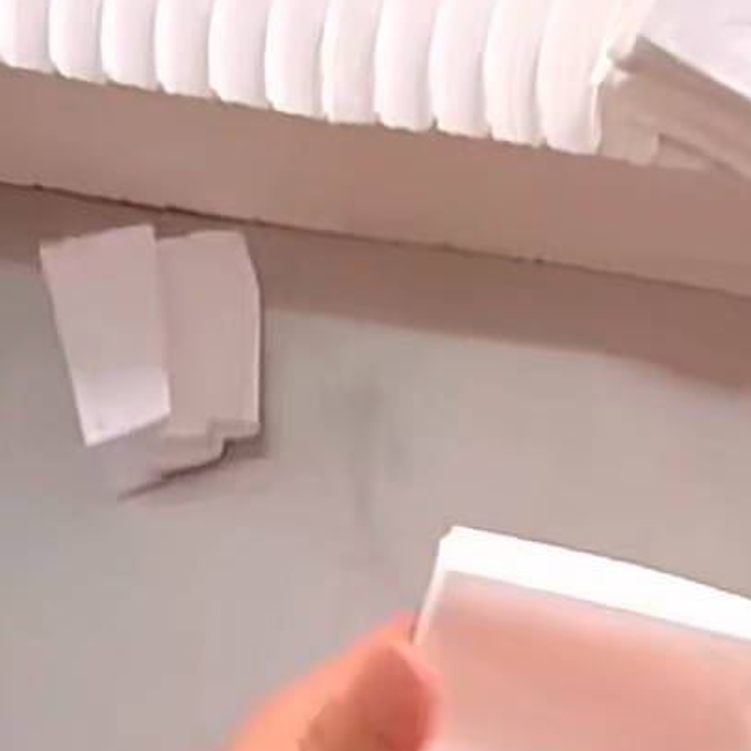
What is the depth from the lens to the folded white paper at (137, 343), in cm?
49.0
